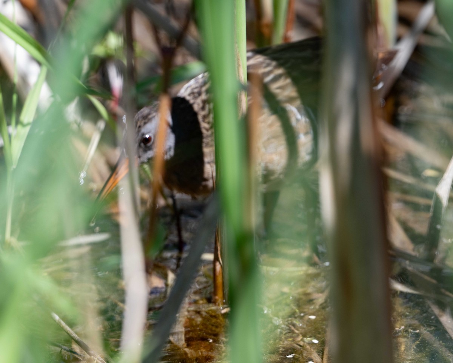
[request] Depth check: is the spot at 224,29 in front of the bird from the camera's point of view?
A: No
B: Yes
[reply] B
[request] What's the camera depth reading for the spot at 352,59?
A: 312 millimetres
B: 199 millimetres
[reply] A
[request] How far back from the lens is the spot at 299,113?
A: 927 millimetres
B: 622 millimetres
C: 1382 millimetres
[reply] B
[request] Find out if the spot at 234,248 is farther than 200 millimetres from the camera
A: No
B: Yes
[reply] B
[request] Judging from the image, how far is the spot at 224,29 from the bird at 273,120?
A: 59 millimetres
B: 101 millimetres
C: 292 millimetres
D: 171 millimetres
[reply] C
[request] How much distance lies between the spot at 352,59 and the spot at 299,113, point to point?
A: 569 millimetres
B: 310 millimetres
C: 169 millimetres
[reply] B
